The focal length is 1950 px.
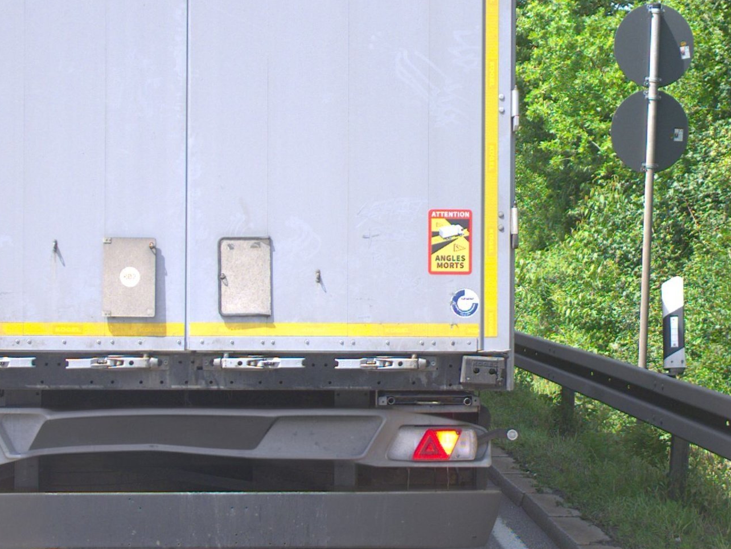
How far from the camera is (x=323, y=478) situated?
27.7 feet

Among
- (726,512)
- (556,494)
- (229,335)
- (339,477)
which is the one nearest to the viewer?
(229,335)

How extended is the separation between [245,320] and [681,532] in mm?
3136

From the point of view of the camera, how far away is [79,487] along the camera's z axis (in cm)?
842

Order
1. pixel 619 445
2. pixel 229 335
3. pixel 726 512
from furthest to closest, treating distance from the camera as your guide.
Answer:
1. pixel 619 445
2. pixel 726 512
3. pixel 229 335

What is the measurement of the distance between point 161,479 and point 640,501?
348cm

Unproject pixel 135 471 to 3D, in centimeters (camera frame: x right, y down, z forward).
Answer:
(-94, 80, 792)

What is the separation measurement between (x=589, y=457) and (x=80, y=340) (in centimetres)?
646

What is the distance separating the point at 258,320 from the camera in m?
7.73

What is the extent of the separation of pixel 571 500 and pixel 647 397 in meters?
1.12

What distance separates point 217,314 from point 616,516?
3.61 metres

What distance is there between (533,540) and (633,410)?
204 centimetres

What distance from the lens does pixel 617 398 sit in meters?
12.8

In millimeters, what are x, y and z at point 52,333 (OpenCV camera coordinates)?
(-1192, 224, 7414)

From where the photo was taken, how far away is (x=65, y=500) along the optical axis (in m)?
8.31

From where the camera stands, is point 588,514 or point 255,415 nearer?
point 588,514

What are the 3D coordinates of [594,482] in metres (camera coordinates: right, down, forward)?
(1.34, 1.21, 11.45)

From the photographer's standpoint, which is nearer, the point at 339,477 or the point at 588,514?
the point at 339,477

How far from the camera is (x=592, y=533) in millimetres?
10081

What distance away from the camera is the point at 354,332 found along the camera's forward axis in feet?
25.0

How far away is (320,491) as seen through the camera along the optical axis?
8.69m

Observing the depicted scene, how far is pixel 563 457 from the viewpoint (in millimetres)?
13475

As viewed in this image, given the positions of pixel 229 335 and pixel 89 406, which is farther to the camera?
pixel 89 406
